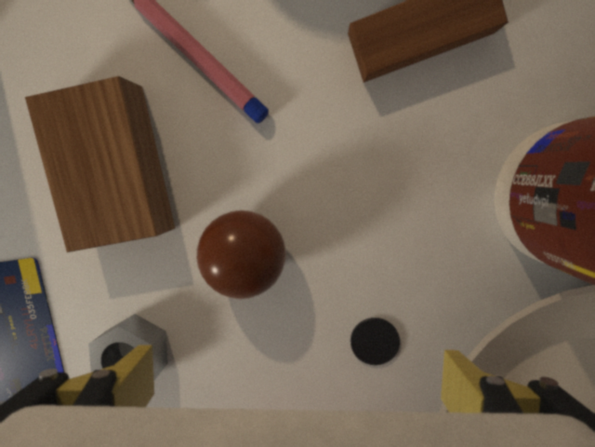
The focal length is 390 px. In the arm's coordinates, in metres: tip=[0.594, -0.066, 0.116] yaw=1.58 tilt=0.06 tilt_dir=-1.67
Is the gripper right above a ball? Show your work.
Ball: pixel (241, 254)
Spot straight below the gripper: (305, 309)
Gap right in the picture ≈ -0.025 m
Gap up in the picture ≈ 0.036 m
Picture right, in the arm's axes = (cos(yaw), sin(yaw)) = (cos(1.58), sin(1.58)) = (-0.009, 1.000)
Picture up, in the arm's axes = (-sin(yaw), cos(yaw)) = (-1.000, -0.009)
Move = gap right · picture right + gap up · picture up = -0.025 · (-0.009, 1.000) + 0.036 · (-1.000, -0.009) = (-0.036, -0.025) m
New position = tip + move = (0.594, -0.066) + (-0.036, -0.025) = (0.558, -0.091) m
Length of the move = √((-0.036)² + (-0.025)²) = 0.044 m
Lined up (within 0.02 m)? 0.044 ≥ 0.02, so no
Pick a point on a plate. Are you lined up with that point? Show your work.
Plate: pixel (546, 345)
Spot straight below the gripper: (305, 309)
Gap right in the picture ≈ 0.117 m
Gap up in the picture ≈ -0.013 m
Picture right, in the arm's axes = (cos(yaw), sin(yaw)) = (cos(1.58), sin(1.58)) = (-0.009, 1.000)
Picture up, in the arm's axes = (-sin(yaw), cos(yaw)) = (-1.000, -0.009)
Move = gap right · picture right + gap up · picture up = 0.117 · (-0.009, 1.000) + (-0.013) · (-1.000, -0.009) = (0.012, 0.117) m
New position = tip + move = (0.594, -0.066) + (0.012, 0.117) = (0.606, 0.051) m
Length of the move = √(0.012² + 0.117²) = 0.118 m
Lined up (within 0.02 m)? 0.118 ≥ 0.02, so no
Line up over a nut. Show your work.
Nut: pixel (132, 335)
Spot straight below the gripper: (305, 309)
Gap right in the picture ≈ -0.083 m
Gap up in the picture ≈ -0.010 m
Picture right, in the arm's axes = (cos(yaw), sin(yaw)) = (cos(1.58), sin(1.58)) = (-0.009, 1.000)
Picture up, in the arm's axes = (-sin(yaw), cos(yaw)) = (-1.000, -0.009)
Move = gap right · picture right + gap up · picture up = -0.083 · (-0.009, 1.000) + (-0.010) · (-1.000, -0.009) = (0.011, -0.083) m
New position = tip + move = (0.594, -0.066) + (0.011, -0.083) = (0.605, -0.149) m
Length of the move = √(0.011² + (-0.083)²) = 0.084 m
Already lined up (within 0.02 m)? 0.084 ≥ 0.02, so no
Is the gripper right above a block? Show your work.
Block: pixel (101, 163)
Spot straight below the gripper: (305, 309)
Gap right in the picture ≈ -0.090 m
Gap up in the picture ≈ 0.072 m
Picture right, in the arm's axes = (cos(yaw), sin(yaw)) = (cos(1.58), sin(1.58)) = (-0.009, 1.000)
Picture up, in the arm's axes = (-sin(yaw), cos(yaw)) = (-1.000, -0.009)
Move = gap right · picture right + gap up · picture up = -0.090 · (-0.009, 1.000) + 0.072 · (-1.000, -0.009) = (-0.071, -0.091) m
New position = tip + move = (0.594, -0.066) + (-0.071, -0.091) = (0.523, -0.157) m
Length of the move = √((-0.071)² + (-0.091)²) = 0.115 m
Lined up (within 0.02 m)? 0.115 ≥ 0.02, so no
